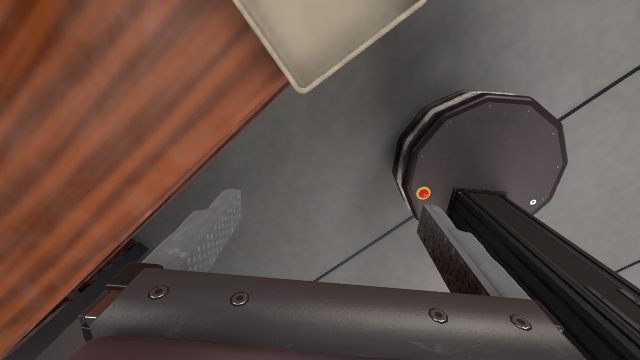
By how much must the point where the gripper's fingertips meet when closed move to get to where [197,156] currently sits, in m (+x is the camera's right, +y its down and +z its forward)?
(-0.146, -0.046, 0.136)

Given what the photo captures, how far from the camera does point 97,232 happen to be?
34.2 cm

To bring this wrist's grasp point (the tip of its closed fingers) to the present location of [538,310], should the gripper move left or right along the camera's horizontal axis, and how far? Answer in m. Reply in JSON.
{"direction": "right", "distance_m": 0.052}

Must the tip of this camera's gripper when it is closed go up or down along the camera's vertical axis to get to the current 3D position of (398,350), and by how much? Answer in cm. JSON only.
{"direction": "down", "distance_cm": 1.8}

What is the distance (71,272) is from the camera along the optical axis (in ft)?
1.212

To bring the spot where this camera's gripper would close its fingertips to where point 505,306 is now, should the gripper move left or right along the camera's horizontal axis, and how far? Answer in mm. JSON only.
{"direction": "right", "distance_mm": 44}

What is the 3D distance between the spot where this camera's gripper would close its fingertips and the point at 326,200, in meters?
1.044

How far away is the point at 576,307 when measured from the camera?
0.450 meters

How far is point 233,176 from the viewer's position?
117.4 centimetres

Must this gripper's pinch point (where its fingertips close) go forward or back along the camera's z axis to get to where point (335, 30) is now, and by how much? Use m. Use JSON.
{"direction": "forward", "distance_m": 0.080}

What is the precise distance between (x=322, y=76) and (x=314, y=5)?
0.203 feet

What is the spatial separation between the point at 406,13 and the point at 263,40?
126 millimetres

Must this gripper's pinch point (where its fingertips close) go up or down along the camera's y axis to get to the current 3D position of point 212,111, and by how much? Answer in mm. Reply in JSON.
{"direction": "up", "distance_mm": 93}

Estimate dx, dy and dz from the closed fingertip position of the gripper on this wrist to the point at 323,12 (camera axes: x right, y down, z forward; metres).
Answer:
(-0.003, -0.172, 0.075)

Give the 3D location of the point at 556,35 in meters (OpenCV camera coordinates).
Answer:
(0.842, -0.514, 0.930)

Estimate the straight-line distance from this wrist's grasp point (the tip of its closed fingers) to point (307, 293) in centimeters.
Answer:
9.4

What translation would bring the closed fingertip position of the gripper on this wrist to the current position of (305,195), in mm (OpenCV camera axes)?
(-73, 52, 1035)

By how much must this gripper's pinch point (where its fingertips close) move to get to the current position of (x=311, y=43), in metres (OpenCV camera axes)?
(-0.015, -0.149, 0.085)

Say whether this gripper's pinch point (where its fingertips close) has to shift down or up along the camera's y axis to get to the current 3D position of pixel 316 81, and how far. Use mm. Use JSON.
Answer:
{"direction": "up", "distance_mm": 112}
